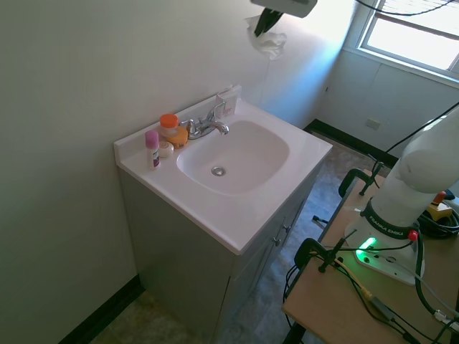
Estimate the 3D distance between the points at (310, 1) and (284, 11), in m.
0.07
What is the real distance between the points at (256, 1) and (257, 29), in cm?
11.1
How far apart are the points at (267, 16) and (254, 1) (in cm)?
7.8
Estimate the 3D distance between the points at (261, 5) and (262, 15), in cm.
6.0
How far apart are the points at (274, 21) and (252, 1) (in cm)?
11.2
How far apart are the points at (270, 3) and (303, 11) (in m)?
0.12
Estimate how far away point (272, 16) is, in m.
0.76
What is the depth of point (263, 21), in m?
0.77
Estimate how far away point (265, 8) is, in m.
0.75
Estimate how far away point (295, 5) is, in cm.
74.5
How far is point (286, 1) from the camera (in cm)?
72.6
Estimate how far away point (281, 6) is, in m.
0.73
